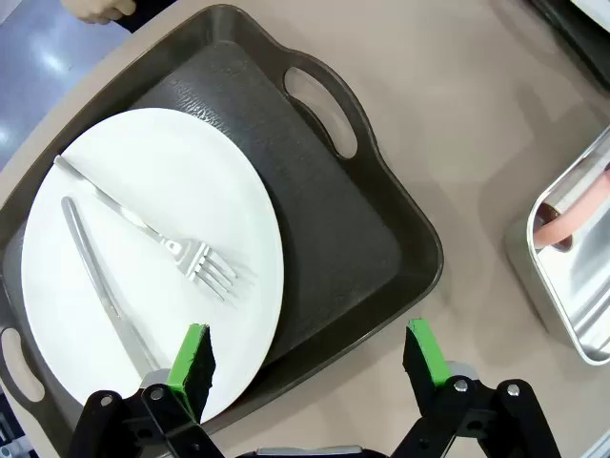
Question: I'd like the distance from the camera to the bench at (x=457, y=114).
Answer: 9.4 in

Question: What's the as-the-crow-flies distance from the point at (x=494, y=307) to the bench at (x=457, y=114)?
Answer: 5.8 in

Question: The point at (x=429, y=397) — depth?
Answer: 3.9 in

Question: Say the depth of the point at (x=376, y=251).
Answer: 9.3 in

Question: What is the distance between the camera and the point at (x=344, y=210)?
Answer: 9.5 in

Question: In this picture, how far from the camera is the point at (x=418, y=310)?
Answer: 9.0 in

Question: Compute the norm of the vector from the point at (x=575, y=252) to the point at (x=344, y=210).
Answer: 7.5 in

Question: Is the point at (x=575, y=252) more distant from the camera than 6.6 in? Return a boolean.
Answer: true

